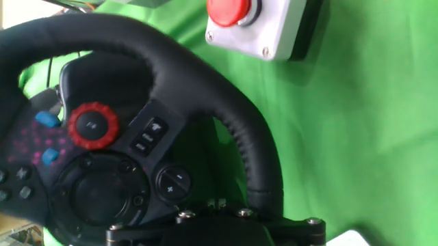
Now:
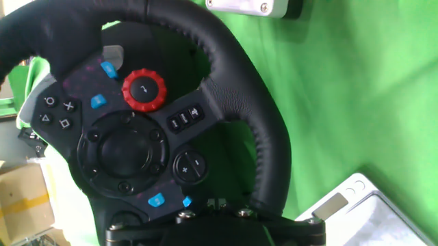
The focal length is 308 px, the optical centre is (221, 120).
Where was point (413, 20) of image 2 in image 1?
[426, 79]
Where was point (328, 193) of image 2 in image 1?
hidden
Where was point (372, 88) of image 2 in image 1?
[376, 144]
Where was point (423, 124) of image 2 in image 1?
[427, 190]
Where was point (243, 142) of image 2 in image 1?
[235, 178]
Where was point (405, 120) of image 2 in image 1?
[408, 183]
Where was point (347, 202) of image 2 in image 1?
out of view
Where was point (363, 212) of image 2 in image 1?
out of view
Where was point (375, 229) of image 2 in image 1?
out of view
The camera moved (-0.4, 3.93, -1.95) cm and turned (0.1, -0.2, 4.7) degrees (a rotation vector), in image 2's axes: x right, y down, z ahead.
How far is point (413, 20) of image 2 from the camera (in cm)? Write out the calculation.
Same point in image 1: (426, 79)
Lens distortion: small
With the camera's turn undone = (426, 79) rotated by (-0.1, 0.2, -4.7) degrees = (423, 63)
Disparity in y = 63 - 20 = 43 px
Pixels from centre = 63 - 120 = -57 px
Depth = (focal length * move down - pixels from centre * move ahead) / disparity = (308 * 3.93 - (-57) * (-1.95)) / 43 = (1210.44 - 111.15) / 43 = 1099.29 / 43 = 25.6 cm
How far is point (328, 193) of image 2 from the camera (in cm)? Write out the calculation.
Same point in image 1: hidden, so can't triangulate
Depth by eye ~ 32.9 cm
